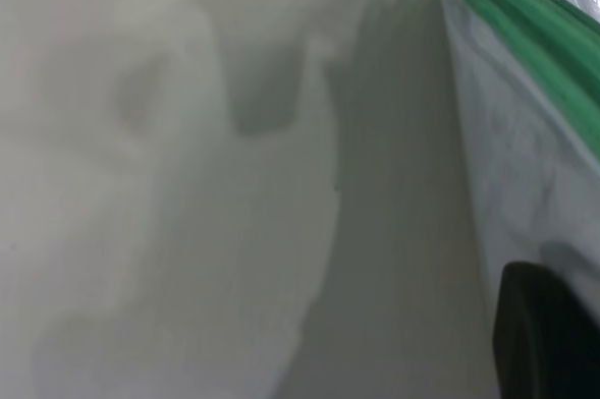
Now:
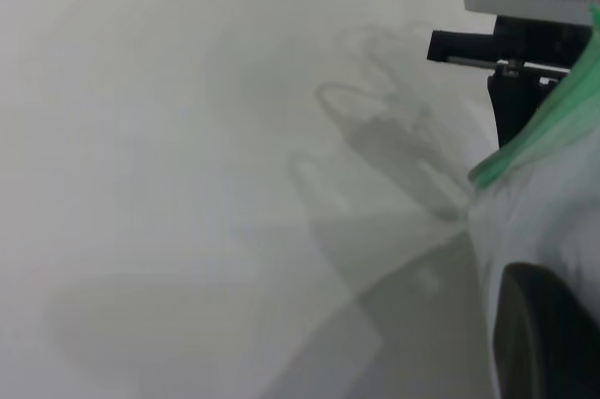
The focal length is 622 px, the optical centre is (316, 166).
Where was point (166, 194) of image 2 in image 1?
out of view
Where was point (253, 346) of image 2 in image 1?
[110, 220]
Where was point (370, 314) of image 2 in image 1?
[288, 142]
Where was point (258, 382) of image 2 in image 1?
[120, 272]
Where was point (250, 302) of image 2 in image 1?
[102, 155]
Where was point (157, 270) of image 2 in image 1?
out of view
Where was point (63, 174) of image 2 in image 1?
out of view
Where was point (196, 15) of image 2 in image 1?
out of view
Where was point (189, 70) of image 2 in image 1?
out of view
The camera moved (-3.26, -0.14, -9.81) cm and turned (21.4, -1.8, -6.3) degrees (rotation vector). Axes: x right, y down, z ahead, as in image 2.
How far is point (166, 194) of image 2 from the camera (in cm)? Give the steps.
Same point in image 1: out of view, so can't triangulate
Depth ~ 30.6 cm
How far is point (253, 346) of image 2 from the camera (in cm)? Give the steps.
Same point in image 1: (110, 220)
Lens distortion: small
With the camera's turn undone = (110, 220) rotated by (-21.4, 1.8, 6.3) degrees = (93, 446)
Shift in x = 93 - 253 = -160 px
Pixels from centre = 93 - 316 = -223 px
Depth = (focal length * move right - pixels from centre * move ahead) / shift = (622 * (-3.26) - (-223) * (-9.81)) / (-160) = (-2027.72 - 2187.63) / (-160) = -4215.35 / (-160) = 26.3 cm
